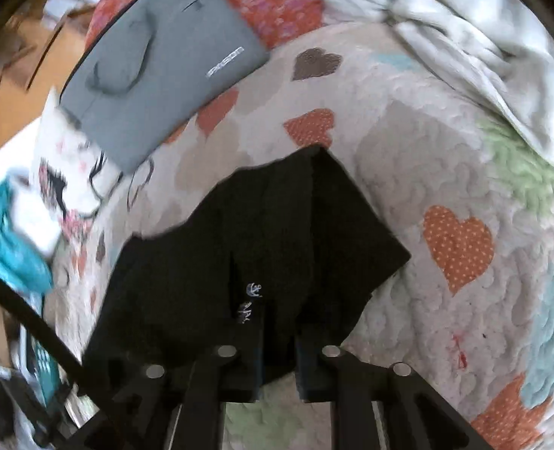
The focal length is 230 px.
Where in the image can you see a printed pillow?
[70, 163]

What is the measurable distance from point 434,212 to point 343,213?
2.70 inches

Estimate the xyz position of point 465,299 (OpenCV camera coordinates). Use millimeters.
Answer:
(119, 43, 105)

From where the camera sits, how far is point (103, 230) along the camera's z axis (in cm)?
44.5

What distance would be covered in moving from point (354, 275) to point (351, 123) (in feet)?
0.48

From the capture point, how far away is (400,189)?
15.8 cm

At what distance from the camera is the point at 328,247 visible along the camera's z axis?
14.3cm

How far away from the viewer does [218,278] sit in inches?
6.59

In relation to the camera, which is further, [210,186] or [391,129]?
[210,186]

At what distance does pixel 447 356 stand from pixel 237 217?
0.589ft

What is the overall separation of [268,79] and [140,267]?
0.29 m

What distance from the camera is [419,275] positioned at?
0.13m

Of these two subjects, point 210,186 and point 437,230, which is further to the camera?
point 210,186

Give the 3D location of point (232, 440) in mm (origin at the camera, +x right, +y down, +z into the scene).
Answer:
(-38, 181, 130)

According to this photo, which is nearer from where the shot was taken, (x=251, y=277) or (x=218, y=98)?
(x=251, y=277)

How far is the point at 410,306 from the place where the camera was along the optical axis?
12.5 centimetres

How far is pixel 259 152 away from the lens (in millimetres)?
242

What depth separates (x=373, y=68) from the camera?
0.20m
